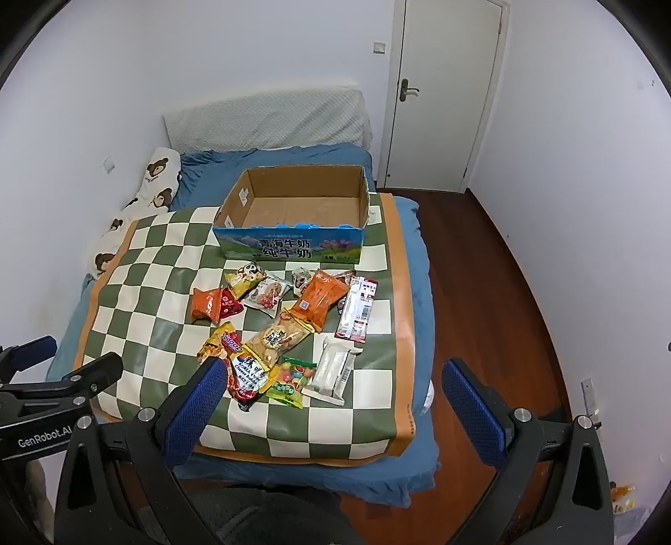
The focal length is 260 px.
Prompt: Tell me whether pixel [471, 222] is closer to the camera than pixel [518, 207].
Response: no

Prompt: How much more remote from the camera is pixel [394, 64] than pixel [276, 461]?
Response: It's 0.87 metres deeper.

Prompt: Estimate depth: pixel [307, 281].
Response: Maybe 0.55 metres.

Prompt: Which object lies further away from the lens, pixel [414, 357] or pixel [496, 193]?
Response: Pixel [496, 193], I'd say.

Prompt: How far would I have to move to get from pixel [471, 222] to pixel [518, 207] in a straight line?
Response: About 0.49 metres.

